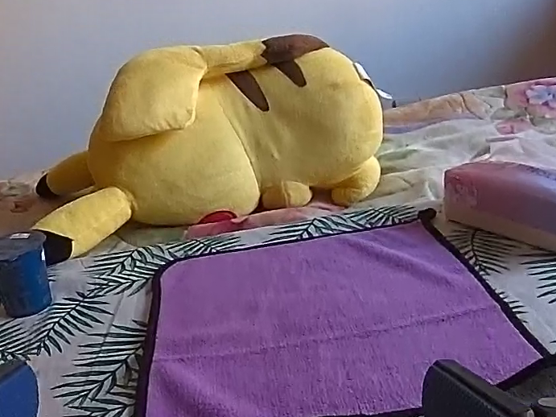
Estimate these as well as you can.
Which object is smaller, the tissue pack or the yellow plush toy, in terms of real physical size? the tissue pack
In the wrist camera image, which vertical direction is the blue cup from the yellow plush toy? Reply with down or up. down
To reach the tissue pack, which vertical direction in the picture must the leaf-print cloth located at <84, 361> travel? up
Toward the leaf-print cloth located at <84, 361>: must the tissue pack shift left or right in the frame? left
